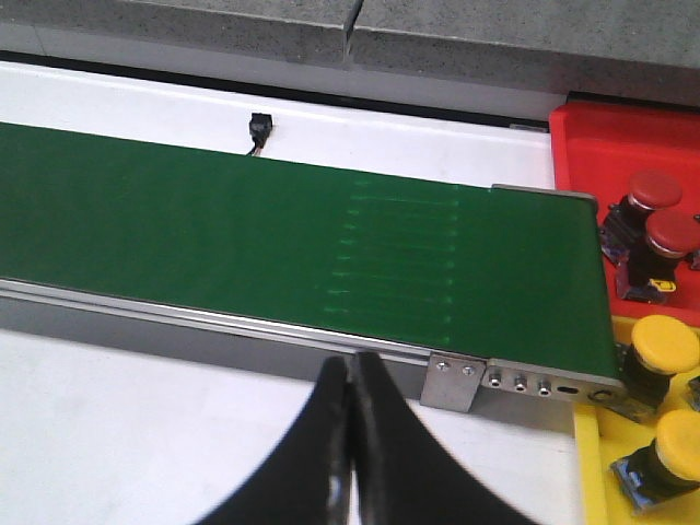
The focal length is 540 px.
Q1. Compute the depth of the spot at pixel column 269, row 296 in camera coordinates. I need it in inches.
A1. around 13.6 inches

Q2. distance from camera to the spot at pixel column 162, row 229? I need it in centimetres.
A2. around 38.1 centimetres

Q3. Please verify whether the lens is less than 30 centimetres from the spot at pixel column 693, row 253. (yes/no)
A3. no

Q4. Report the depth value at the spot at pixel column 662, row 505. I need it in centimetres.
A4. around 32.7 centimetres

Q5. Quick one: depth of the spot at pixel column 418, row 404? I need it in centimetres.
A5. around 37.3 centimetres

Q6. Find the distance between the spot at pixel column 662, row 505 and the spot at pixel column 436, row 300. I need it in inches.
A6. around 7.1 inches

